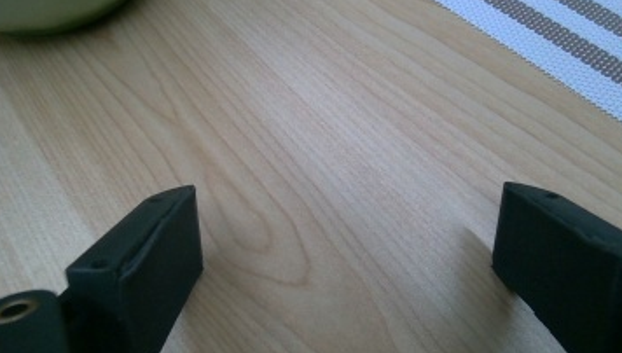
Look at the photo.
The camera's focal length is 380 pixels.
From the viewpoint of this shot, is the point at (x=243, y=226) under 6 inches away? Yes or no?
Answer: Yes
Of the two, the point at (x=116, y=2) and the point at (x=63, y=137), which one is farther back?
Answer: The point at (x=116, y=2)
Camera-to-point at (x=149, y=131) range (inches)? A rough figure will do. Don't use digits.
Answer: Five inches
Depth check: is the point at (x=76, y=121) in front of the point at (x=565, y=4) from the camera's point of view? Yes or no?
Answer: Yes
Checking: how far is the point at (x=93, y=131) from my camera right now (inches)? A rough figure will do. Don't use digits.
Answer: Five inches
